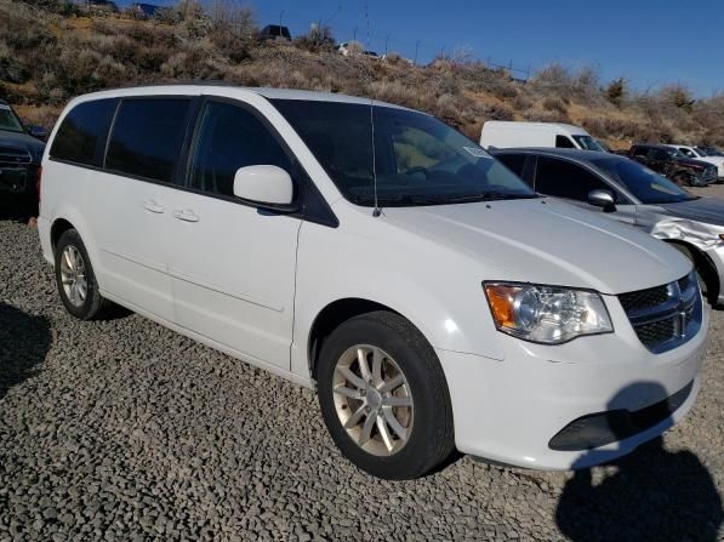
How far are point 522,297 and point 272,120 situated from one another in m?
1.68

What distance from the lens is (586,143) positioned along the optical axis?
1747cm

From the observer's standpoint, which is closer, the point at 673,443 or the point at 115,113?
the point at 673,443

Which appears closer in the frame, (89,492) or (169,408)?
(89,492)

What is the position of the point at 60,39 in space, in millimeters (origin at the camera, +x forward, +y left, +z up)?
(24221, 12388, 9504)

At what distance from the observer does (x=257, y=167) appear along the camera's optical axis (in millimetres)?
2863

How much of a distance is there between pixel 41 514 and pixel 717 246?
5.99m

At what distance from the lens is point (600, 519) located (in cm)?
259

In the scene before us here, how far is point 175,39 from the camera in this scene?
90.4ft

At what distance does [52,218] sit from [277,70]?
79.2 feet

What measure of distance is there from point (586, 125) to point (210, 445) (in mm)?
42004

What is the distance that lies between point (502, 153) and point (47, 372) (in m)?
5.74

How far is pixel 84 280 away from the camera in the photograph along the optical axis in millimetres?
4559

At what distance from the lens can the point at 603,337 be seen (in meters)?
2.38

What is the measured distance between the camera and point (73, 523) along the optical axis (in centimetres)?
239

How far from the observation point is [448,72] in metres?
40.2

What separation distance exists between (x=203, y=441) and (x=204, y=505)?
522mm

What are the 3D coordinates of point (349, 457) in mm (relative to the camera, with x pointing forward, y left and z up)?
(2871, 59, -913)

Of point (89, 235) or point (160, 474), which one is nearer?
point (160, 474)

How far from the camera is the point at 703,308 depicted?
3.14m

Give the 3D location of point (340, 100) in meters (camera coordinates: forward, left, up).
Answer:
(3.68, 0.14, 1.07)

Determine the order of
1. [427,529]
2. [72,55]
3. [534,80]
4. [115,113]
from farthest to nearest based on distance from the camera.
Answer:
1. [534,80]
2. [72,55]
3. [115,113]
4. [427,529]

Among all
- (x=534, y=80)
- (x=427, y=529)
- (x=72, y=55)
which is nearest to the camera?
(x=427, y=529)
